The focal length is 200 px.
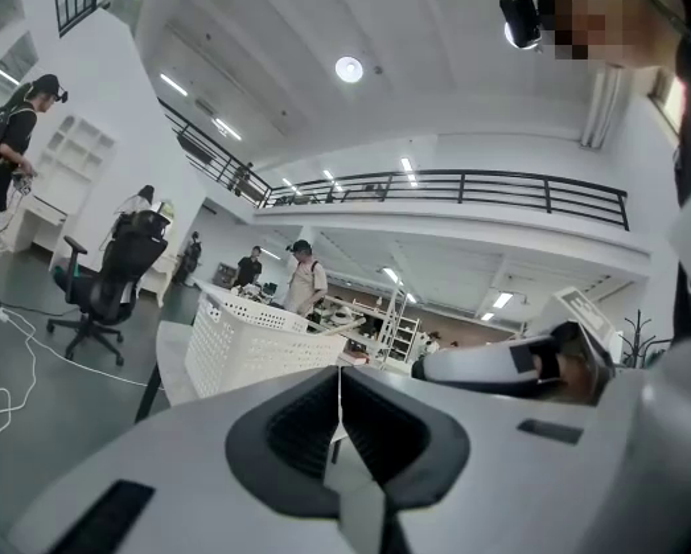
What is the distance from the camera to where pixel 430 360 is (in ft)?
0.44

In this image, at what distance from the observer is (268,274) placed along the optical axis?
19.790 ft

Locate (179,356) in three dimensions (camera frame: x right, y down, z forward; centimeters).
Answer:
(-45.3, 22.3, 42.8)

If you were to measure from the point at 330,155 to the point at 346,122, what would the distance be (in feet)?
4.00

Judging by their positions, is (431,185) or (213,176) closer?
(431,185)

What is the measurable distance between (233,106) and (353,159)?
4304 millimetres

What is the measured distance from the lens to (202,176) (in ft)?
11.97

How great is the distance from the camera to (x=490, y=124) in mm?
2890

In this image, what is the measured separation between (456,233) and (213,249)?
18.833 feet

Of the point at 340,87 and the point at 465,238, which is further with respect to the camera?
the point at 340,87

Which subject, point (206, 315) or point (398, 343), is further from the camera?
point (398, 343)

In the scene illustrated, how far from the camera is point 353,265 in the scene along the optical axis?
621.0cm

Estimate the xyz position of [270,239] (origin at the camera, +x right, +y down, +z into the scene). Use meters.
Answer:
(-2.386, -1.177, 6.026)

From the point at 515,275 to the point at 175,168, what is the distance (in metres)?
6.34

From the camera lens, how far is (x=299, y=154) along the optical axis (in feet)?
18.41

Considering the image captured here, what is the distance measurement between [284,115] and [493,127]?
17.800 feet

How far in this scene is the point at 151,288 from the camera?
2.51m

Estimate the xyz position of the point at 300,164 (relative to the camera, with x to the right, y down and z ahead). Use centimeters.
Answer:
(-152.9, -391.4, 627.7)

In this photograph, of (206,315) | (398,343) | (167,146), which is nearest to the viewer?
(206,315)

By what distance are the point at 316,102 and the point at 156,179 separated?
14.228 feet

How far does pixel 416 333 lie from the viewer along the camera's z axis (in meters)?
7.02

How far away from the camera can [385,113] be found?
3999 millimetres

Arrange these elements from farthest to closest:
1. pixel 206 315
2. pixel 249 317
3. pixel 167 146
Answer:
pixel 167 146
pixel 249 317
pixel 206 315
